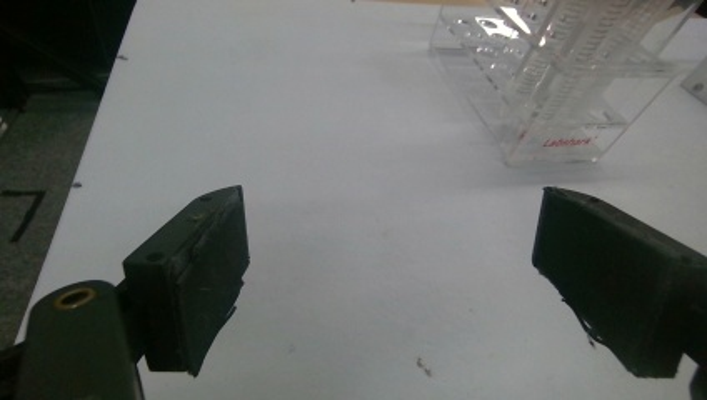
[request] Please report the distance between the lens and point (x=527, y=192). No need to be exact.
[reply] Somewhere near 23 centimetres.
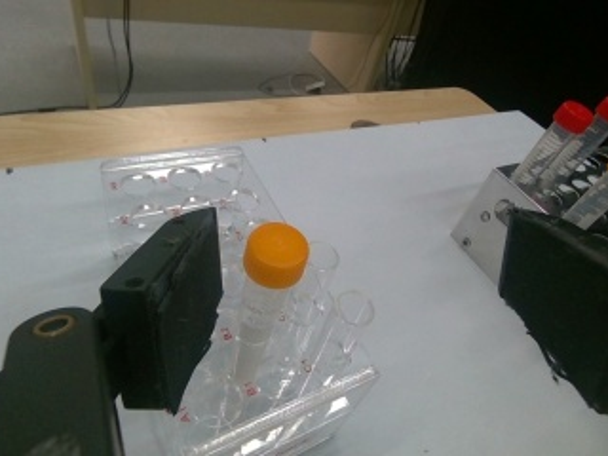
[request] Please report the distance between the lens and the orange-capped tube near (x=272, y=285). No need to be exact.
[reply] Somewhere near 14 centimetres.
